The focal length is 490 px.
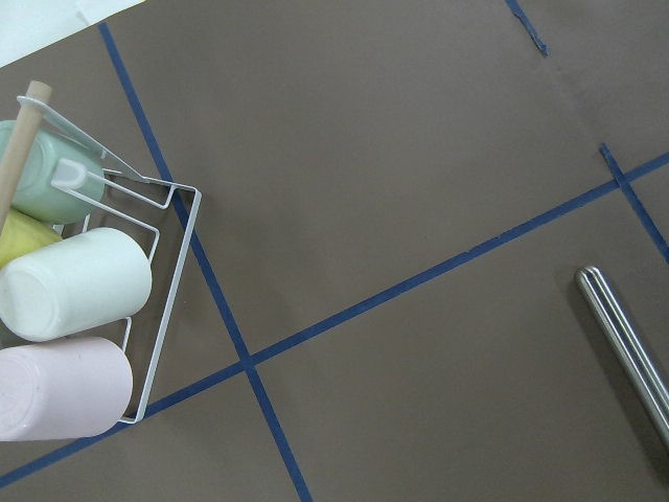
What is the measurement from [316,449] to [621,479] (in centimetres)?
27.1

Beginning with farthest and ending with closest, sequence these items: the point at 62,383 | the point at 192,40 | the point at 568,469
the point at 192,40 > the point at 568,469 > the point at 62,383

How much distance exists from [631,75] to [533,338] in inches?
11.21

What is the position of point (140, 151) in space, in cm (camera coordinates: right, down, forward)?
(-19.9, -10.5, 49.9)

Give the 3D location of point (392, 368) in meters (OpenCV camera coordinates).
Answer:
(0.053, 0.106, 0.451)

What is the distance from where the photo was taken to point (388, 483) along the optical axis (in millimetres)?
434

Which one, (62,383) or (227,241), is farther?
(227,241)

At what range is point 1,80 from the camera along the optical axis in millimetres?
520

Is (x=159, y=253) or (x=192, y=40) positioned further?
(x=192, y=40)

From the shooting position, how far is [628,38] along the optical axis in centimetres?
49.4

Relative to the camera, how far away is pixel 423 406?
0.444 m

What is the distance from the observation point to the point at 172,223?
484mm

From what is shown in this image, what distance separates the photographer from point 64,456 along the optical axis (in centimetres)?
45.1

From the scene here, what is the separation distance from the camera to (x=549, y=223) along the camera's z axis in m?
0.467

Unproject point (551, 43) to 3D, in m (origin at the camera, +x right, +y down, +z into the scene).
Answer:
(0.222, -0.216, 0.497)

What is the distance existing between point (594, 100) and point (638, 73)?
0.180 feet

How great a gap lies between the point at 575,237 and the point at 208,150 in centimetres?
37.0

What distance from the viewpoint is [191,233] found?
1.578ft

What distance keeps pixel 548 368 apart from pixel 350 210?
23.5 centimetres

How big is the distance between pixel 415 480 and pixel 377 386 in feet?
0.287

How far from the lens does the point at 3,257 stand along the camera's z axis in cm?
32.4

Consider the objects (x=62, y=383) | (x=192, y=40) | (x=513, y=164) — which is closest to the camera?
(x=62, y=383)

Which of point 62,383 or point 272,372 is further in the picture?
point 272,372
